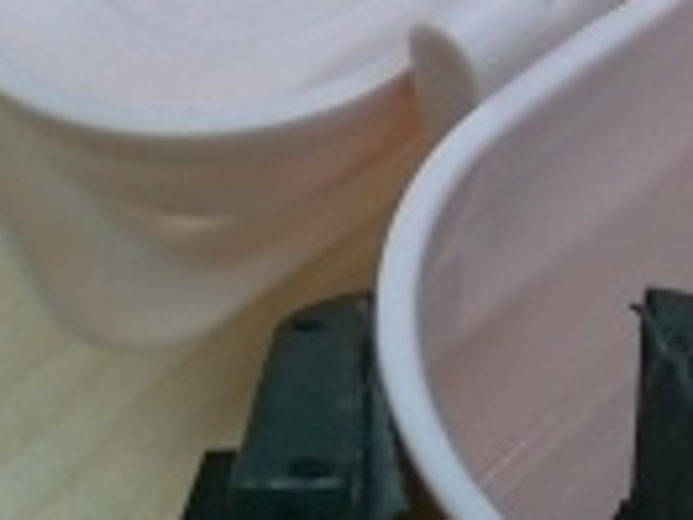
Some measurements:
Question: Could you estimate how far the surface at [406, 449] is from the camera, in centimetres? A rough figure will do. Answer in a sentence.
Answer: From the viewpoint of this photo, the surface at [406, 449] is 8 cm away.

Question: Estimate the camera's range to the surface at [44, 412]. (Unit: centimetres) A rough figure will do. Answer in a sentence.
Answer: The camera sees the surface at [44, 412] at a depth of 21 cm.

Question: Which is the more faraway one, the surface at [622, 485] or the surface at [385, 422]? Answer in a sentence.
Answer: Ranking the surface at [622, 485] and the surface at [385, 422] by depth, the farther comes out as the surface at [622, 485].

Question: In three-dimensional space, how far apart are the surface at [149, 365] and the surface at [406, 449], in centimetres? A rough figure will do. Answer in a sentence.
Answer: The surface at [149, 365] and the surface at [406, 449] are 15 cm apart.

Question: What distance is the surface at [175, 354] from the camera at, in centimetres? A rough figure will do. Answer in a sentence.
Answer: Seen from the camera, the surface at [175, 354] lies at a depth of 22 cm.

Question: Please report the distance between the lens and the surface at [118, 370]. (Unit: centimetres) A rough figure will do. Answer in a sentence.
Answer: The estimated depth of the surface at [118, 370] from the camera is 22 cm.

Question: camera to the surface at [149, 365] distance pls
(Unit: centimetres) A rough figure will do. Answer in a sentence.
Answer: The camera sees the surface at [149, 365] at a depth of 22 cm.

